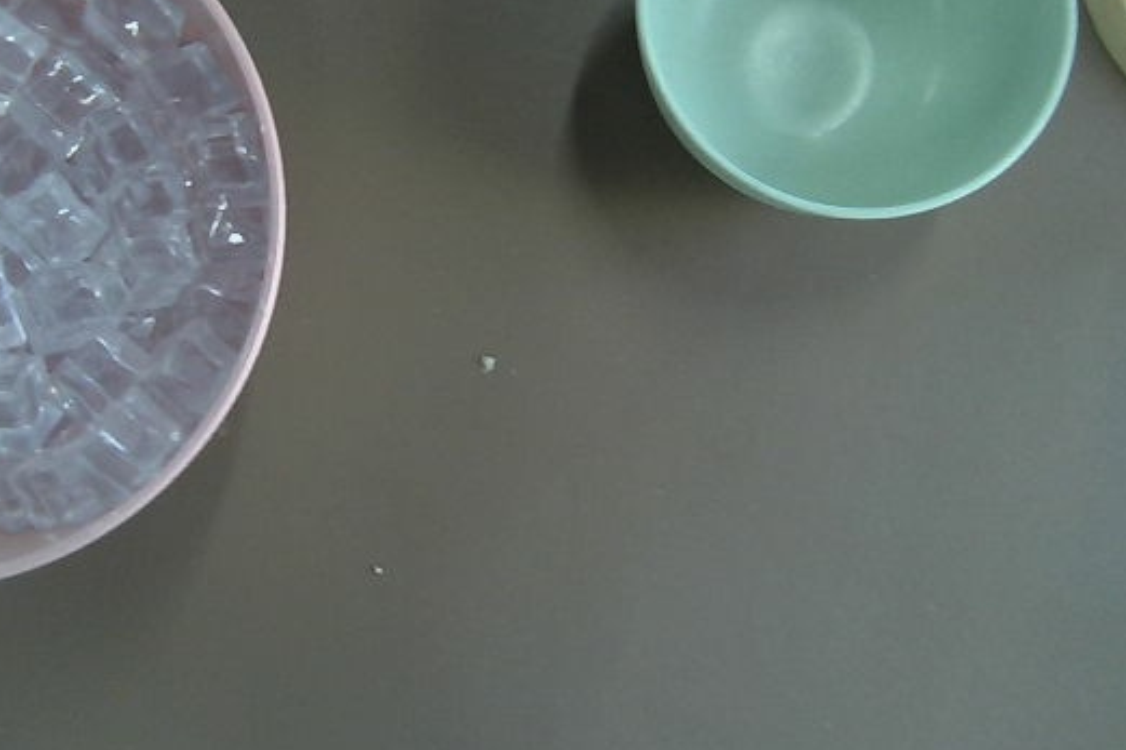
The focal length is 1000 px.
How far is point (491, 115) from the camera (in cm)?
36.4
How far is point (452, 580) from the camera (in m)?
0.351
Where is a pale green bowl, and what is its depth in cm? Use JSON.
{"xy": [856, 14], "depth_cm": 35.5}
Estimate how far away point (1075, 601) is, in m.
0.345
